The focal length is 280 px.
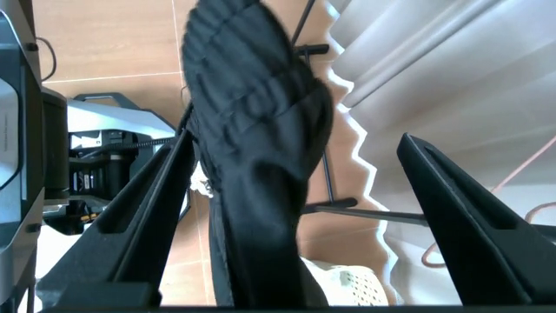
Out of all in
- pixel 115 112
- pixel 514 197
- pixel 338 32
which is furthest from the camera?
pixel 338 32

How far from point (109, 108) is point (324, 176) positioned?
0.865 m

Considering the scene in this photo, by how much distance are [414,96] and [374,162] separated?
1.335 feet

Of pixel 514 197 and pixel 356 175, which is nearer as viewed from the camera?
pixel 514 197

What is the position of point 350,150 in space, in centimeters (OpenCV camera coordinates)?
(33.6, -3.2, 126.9)

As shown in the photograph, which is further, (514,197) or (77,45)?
(77,45)

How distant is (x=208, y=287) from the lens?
3.652ft

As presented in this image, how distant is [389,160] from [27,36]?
3.721ft

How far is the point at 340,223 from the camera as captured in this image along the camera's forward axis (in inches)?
48.40

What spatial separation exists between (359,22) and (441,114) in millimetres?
541

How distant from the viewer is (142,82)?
118.1 centimetres

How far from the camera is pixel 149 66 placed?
119.2 centimetres

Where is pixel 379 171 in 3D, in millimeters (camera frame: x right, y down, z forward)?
(461, 62, 1254)

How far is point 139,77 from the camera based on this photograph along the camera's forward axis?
118.1 centimetres

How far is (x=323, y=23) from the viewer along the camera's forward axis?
4.344 feet

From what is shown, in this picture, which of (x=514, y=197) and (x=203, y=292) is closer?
(x=514, y=197)

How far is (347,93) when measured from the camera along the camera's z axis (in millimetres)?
1292

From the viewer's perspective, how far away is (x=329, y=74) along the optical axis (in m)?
1.300

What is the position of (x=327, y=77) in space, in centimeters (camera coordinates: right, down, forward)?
(24.1, -37.2, 130.4)

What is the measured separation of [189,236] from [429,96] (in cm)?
99.2

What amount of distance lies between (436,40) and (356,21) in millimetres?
451

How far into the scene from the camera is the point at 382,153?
1.188 m

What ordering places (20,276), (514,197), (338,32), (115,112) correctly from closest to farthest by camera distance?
(20,276) → (514,197) → (115,112) → (338,32)
